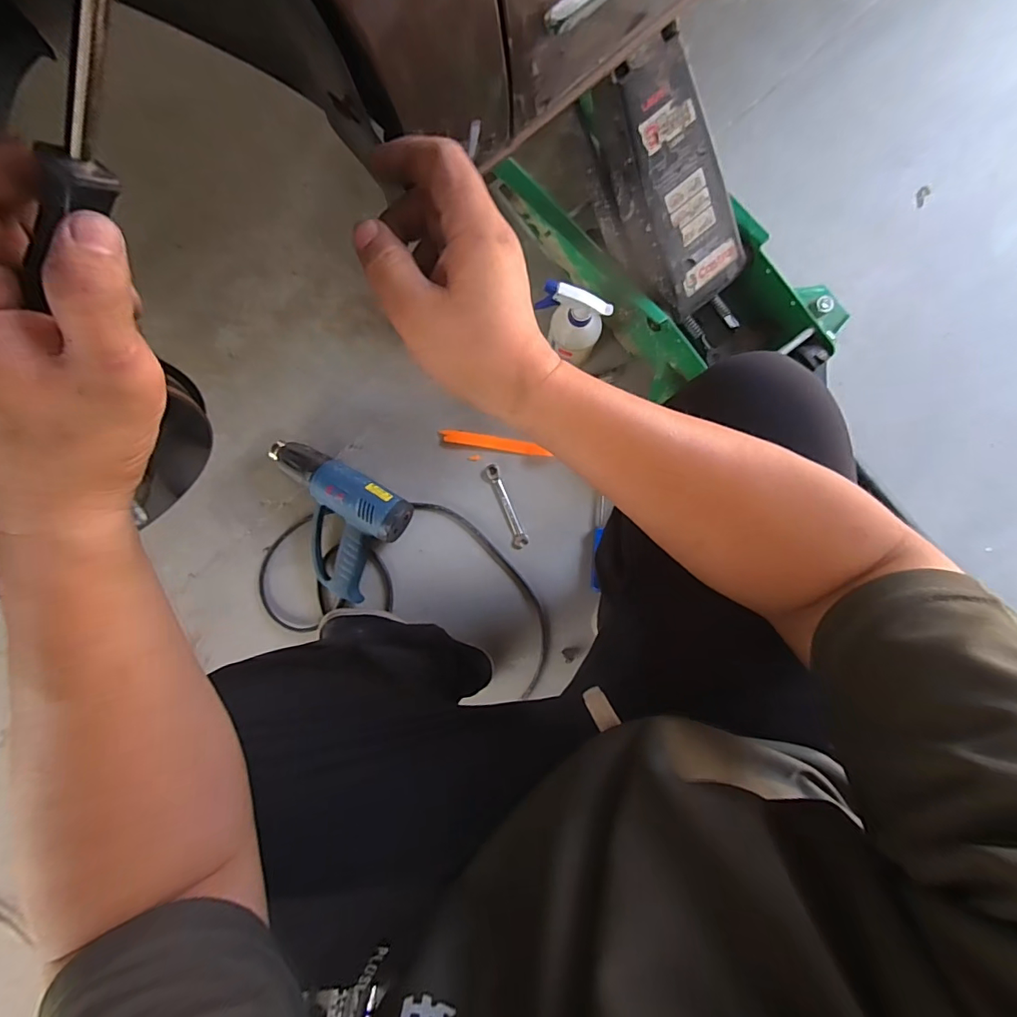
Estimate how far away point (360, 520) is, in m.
0.715
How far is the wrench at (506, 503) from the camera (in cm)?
79.4
